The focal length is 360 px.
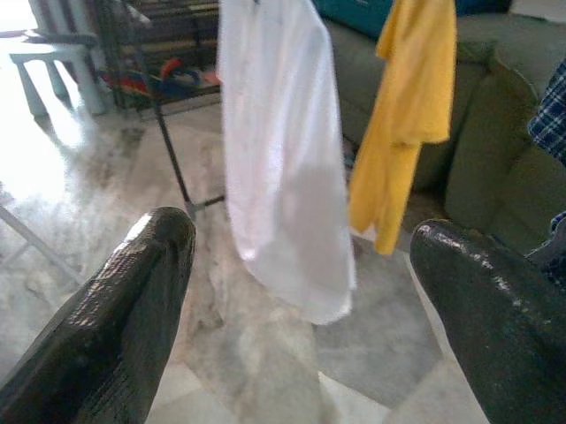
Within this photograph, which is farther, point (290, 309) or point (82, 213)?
point (82, 213)

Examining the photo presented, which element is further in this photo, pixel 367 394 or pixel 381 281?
pixel 381 281

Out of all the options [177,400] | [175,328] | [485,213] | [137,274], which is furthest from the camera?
[485,213]

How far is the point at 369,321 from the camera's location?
2.917 ft

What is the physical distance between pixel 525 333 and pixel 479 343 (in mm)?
13

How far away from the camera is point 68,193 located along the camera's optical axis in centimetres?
120.0

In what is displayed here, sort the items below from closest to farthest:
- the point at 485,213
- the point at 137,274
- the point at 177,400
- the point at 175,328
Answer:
1. the point at 137,274
2. the point at 175,328
3. the point at 177,400
4. the point at 485,213

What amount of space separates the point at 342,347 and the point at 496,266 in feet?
2.736

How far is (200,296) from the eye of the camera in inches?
36.54

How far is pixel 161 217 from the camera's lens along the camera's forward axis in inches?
3.41

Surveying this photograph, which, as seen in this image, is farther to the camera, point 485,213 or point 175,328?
point 485,213

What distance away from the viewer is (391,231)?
0.898 meters

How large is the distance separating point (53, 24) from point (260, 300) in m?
1.506

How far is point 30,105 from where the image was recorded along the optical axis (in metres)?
1.508

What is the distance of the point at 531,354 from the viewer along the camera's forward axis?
2.38 inches

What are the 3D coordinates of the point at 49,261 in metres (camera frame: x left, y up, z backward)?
(0.646, -0.138, -0.982)

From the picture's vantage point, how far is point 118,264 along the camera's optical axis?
6.8 cm

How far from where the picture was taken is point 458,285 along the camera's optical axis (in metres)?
0.081

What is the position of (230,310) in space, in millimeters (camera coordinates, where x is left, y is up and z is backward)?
(137, -248, -901)

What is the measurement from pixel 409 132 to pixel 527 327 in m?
0.650

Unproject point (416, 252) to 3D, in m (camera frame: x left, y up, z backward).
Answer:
(-0.037, -0.011, -0.101)

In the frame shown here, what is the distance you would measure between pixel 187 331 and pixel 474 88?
3.035 ft

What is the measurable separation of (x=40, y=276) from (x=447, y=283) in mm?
1111
